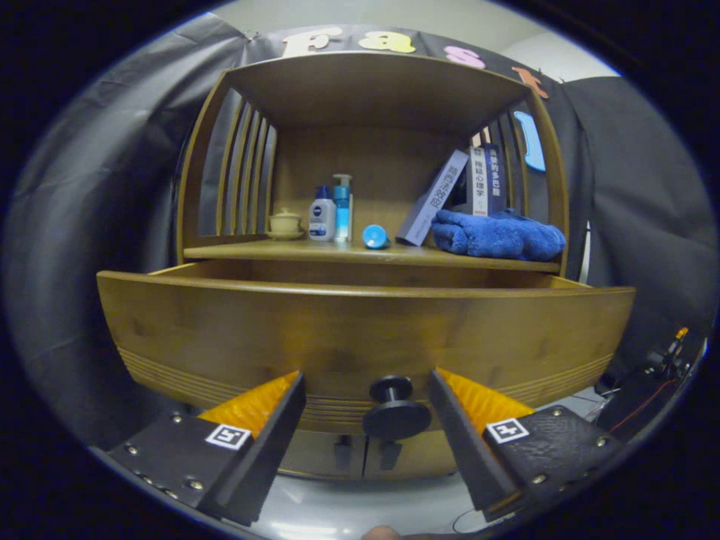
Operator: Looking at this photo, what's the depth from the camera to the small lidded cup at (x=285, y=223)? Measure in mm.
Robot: 508mm
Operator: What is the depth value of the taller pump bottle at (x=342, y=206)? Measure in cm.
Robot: 53.0cm
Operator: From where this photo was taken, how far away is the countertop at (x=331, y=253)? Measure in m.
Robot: 0.272m
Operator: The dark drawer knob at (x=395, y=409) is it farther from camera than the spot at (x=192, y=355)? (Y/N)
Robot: N
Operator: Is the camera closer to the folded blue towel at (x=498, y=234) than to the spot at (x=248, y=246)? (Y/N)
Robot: Y
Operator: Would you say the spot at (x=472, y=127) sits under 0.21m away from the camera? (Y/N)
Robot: N
